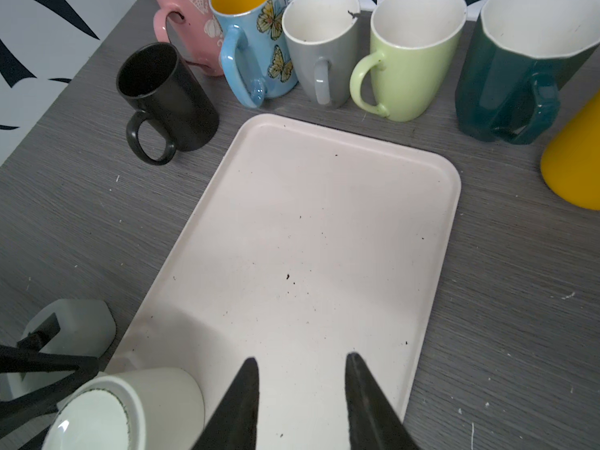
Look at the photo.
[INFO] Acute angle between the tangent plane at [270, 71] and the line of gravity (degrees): 3
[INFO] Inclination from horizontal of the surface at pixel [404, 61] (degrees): 89
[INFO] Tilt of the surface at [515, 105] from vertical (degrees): 3
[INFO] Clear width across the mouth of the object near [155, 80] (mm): 74
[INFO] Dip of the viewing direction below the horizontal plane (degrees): 66
